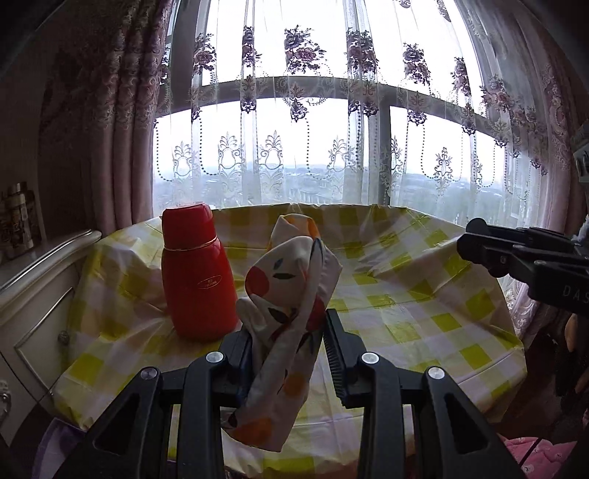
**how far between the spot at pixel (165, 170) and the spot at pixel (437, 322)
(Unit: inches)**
Roughly 34.0in in a straight line.

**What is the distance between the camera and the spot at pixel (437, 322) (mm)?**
Around 374mm.

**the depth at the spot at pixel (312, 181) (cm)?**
70.0cm from the camera.

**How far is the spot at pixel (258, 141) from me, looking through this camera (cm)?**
The camera is 64.3cm from the spot at pixel (258, 141).

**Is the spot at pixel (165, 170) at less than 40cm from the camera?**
nope

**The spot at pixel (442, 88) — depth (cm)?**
53.1cm from the camera.

